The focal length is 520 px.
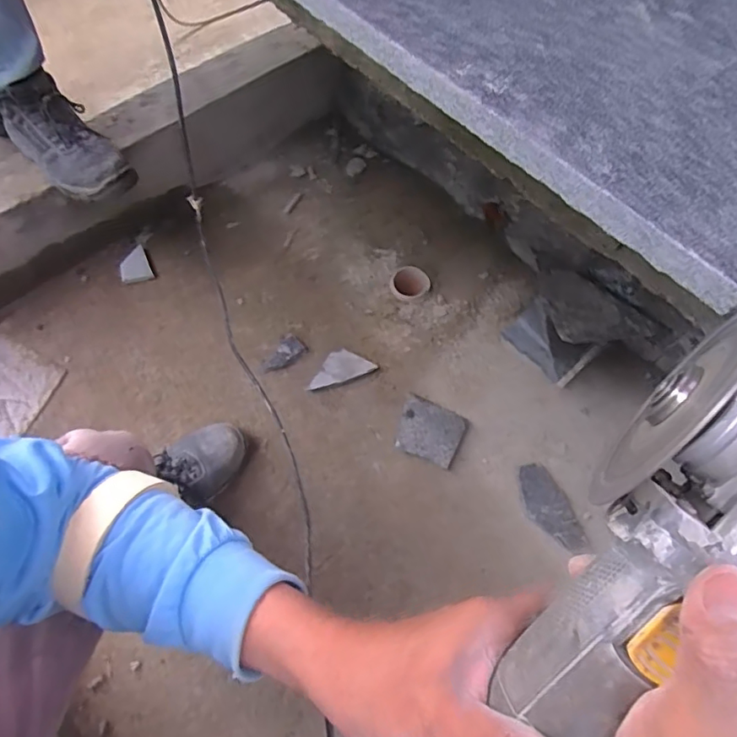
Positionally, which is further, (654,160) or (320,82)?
(320,82)

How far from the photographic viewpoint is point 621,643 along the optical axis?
0.633 ft

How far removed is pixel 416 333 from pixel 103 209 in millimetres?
695

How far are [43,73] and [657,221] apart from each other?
0.965m

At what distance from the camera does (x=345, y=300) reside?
108.2cm

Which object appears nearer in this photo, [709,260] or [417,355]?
[709,260]

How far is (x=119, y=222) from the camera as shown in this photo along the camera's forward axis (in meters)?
1.130

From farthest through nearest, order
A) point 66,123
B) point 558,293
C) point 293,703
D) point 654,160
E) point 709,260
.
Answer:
point 558,293 → point 66,123 → point 293,703 → point 654,160 → point 709,260

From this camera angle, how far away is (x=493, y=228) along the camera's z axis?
3.683ft

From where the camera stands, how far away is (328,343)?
1.029 m

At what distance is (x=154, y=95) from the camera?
3.390ft

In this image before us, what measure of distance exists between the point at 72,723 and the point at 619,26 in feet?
3.366

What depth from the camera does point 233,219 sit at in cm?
116.8

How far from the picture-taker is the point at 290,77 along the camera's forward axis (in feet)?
3.523

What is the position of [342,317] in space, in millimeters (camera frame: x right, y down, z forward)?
(-53, -103, 1060)

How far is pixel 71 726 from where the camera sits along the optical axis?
0.759 metres

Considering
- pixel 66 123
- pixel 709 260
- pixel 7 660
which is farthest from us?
pixel 66 123

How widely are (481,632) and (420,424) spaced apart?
717mm

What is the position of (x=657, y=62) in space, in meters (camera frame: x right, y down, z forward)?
(0.152, -0.162, 0.274)

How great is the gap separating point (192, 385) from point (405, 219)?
589mm

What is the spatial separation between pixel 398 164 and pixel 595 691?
1165 mm

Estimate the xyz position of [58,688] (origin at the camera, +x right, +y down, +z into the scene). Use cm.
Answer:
(-24.8, 25.6, 41.6)
